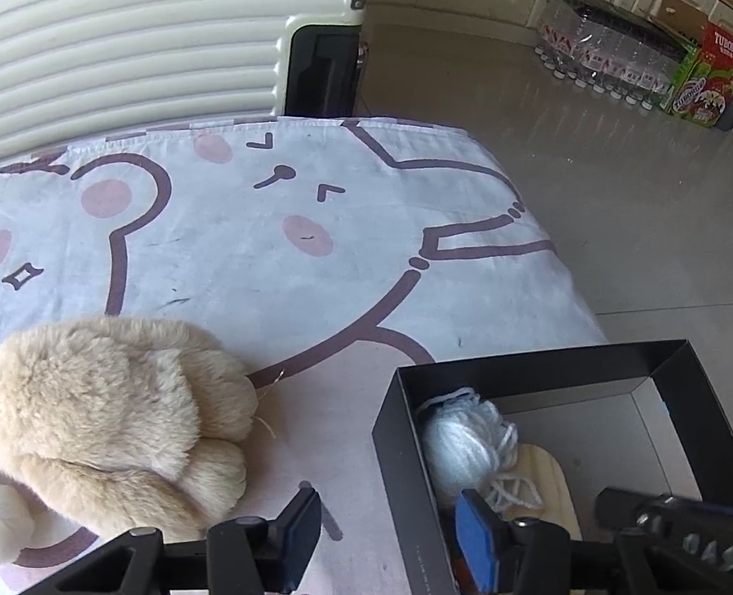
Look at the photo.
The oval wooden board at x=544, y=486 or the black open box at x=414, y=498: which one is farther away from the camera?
oval wooden board
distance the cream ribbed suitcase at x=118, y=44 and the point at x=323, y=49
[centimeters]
18.4
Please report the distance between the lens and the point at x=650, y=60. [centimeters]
107.1
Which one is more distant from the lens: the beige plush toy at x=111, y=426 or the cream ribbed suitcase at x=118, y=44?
cream ribbed suitcase
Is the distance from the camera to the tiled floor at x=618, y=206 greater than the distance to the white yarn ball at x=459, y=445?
Yes.
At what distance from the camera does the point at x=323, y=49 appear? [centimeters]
41.0
